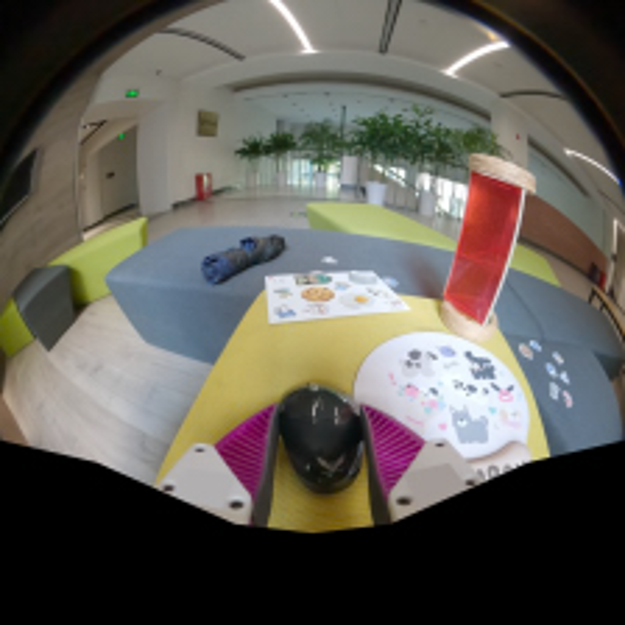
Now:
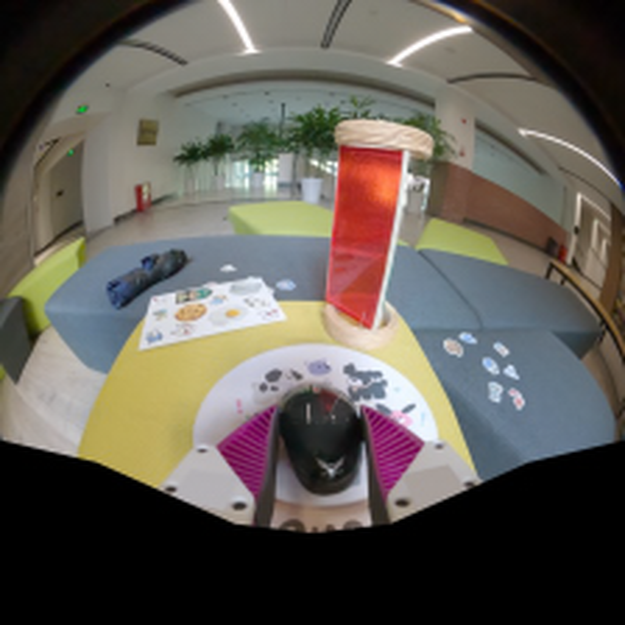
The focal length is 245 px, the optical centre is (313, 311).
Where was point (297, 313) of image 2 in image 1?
[417, 306]
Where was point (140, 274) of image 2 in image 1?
[241, 254]
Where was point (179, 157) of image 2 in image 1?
[241, 151]
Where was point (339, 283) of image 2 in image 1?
[458, 285]
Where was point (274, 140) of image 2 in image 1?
[337, 142]
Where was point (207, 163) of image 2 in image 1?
[269, 159]
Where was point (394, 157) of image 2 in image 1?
[515, 192]
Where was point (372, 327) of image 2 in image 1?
[483, 323]
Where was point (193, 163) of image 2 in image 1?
[255, 157]
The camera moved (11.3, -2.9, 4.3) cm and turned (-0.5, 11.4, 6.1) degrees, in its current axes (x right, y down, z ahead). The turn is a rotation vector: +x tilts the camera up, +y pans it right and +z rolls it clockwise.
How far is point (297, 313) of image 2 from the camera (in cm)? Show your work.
In image 1: (417, 306)
Lens distortion: too large to triangulate
Estimated depth ≈ 35.5 cm
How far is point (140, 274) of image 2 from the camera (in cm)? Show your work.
In image 1: (241, 254)
Lens distortion: too large to triangulate
Estimated depth ≈ 45.0 cm
